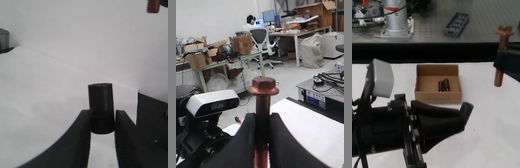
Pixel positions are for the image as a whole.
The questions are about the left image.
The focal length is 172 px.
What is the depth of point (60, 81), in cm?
61.2
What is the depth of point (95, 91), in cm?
11.6
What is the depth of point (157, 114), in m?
0.616
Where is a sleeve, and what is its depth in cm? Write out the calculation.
Position in the image: (100, 98)
Opposite edges: (99, 83), (103, 134)
Apparent size = √((103 − 99)² + (134 − 83)²) = 51 px
Physical size ≈ 3.3 cm
Depth = focal length × physical size ÷ apparent size = 172 × 3.3 ÷ 51 = 11.1 cm
